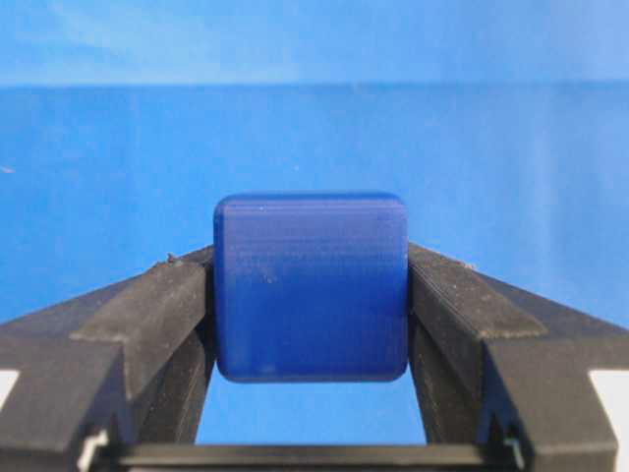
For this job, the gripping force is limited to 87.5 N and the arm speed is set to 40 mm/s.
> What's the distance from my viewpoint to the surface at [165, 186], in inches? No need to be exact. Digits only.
12
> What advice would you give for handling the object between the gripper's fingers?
Keep a steady, even grip on its opposite sides so that it does not slip.
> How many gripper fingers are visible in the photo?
Two fingers
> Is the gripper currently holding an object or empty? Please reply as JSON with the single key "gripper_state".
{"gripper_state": "holding an object"}
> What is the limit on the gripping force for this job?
The gripping force is limited to 87.5 N.
